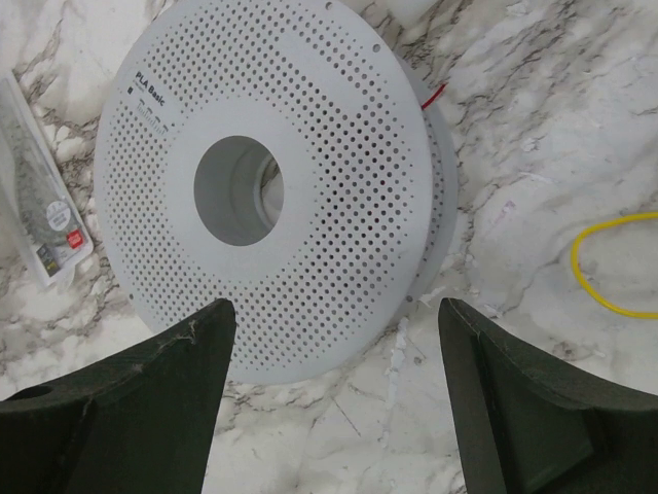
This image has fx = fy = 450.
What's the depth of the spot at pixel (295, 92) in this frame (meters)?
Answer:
Depth: 0.205m.
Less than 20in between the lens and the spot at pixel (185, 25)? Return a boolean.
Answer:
True
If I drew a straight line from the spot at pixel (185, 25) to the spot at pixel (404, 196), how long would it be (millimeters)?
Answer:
About 142mm, straight-line.
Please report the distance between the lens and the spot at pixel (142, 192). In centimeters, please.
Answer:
The camera is 25.3cm from the spot at pixel (142, 192).
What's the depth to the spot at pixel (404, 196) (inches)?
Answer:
Approximately 7.4in.
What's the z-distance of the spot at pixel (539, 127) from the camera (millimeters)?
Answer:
Around 221mm.
